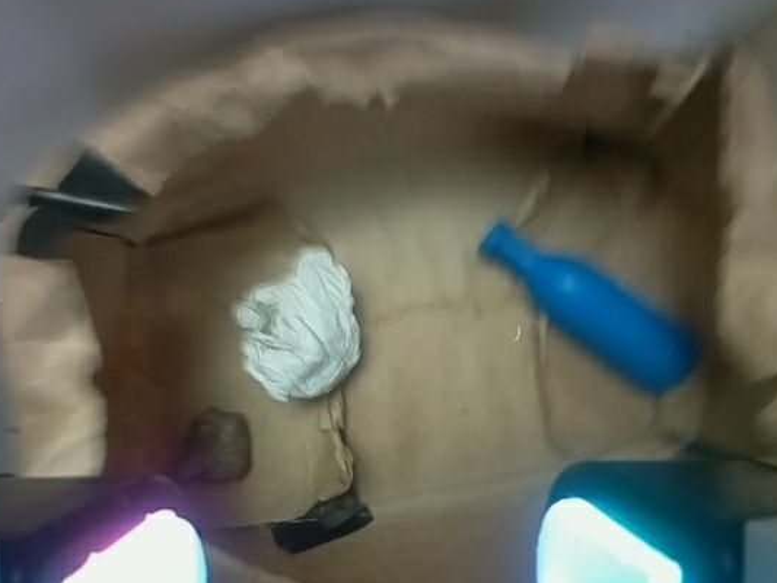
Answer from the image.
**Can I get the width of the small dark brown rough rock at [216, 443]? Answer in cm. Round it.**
around 3 centimeters

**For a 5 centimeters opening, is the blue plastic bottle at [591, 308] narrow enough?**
yes

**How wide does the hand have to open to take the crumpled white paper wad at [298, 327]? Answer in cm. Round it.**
around 6 centimeters

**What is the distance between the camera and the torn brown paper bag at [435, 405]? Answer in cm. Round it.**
around 24 centimeters

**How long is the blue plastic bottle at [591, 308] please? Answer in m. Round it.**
around 0.11 meters

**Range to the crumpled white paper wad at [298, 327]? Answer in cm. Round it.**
around 20 centimeters

